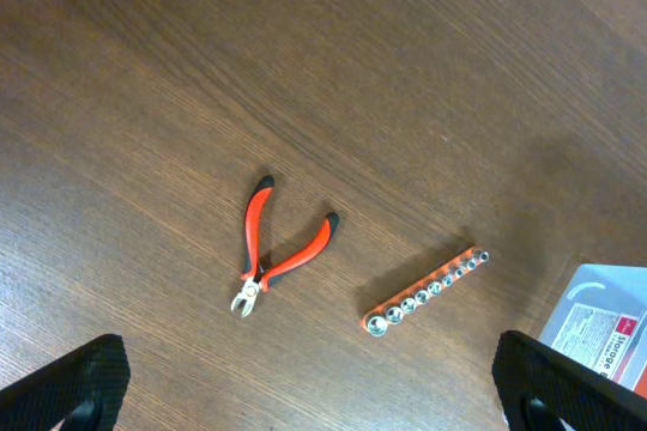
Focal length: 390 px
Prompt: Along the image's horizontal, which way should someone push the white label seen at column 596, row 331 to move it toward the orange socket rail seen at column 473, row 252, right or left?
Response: Left.

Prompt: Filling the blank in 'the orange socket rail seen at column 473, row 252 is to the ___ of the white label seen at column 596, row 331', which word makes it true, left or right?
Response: Left.

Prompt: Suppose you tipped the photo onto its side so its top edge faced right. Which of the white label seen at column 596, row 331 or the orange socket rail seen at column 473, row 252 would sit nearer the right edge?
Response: The orange socket rail.

